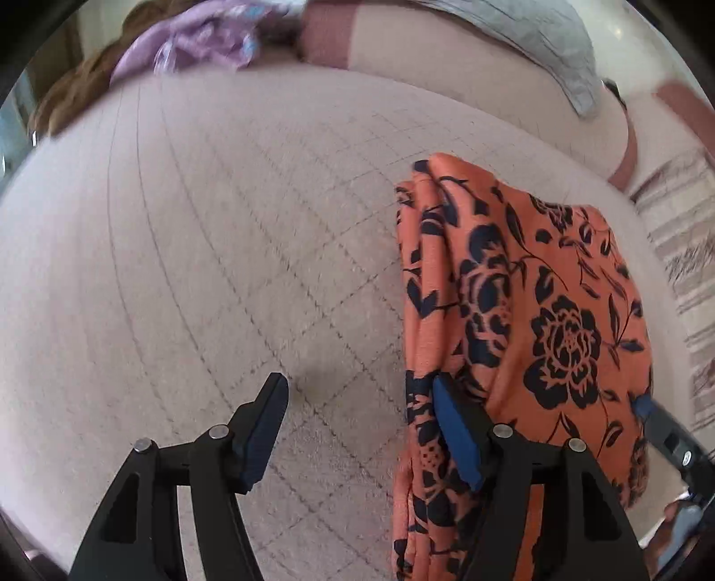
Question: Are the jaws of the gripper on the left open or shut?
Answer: The jaws are open.

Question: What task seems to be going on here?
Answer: Folding or handling clothes

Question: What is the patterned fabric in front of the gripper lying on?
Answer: It is lying on a pale surface with a quilted diamond pattern.

Question: Estimate depth: the spot near <201, 268>.
Answer: 130 mm

